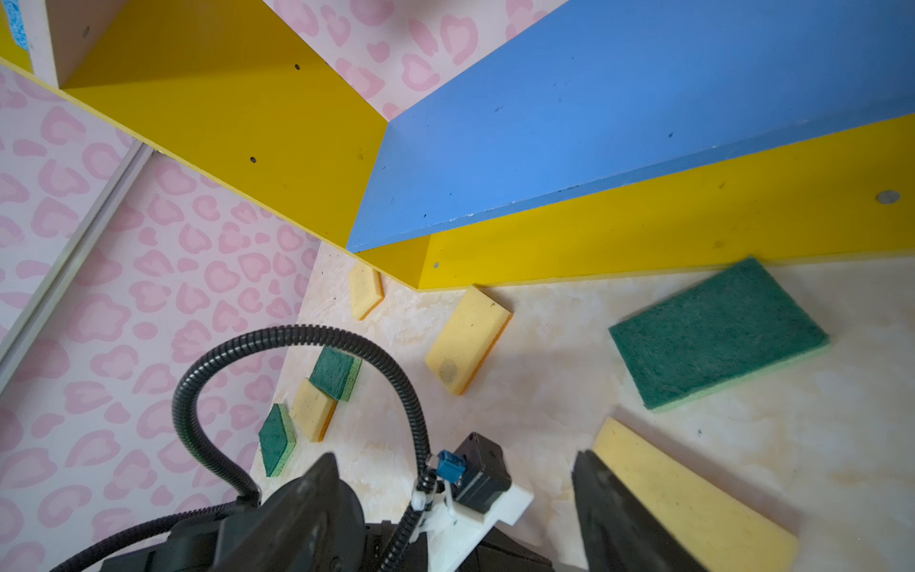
Align with the green sponge near (732, 326): left or right?
Answer:
Right.
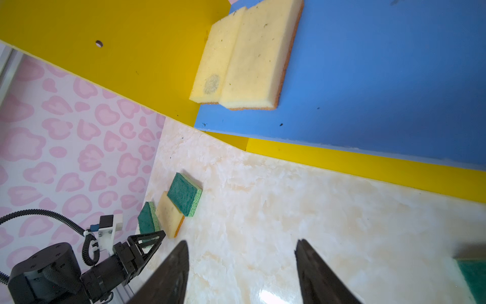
Align with the green sponge near (184, 192): left or right?
Answer:
Left.
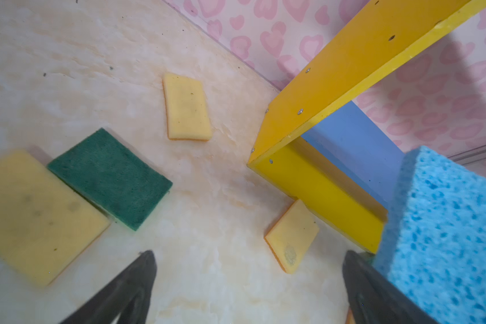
Align with the dark green sponge near (99, 167): left or right?
Answer:
Left.
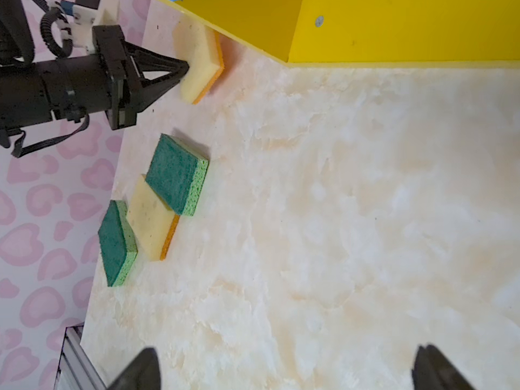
Align with the green sponge near (175, 177): left or right?
Answer:
Left.
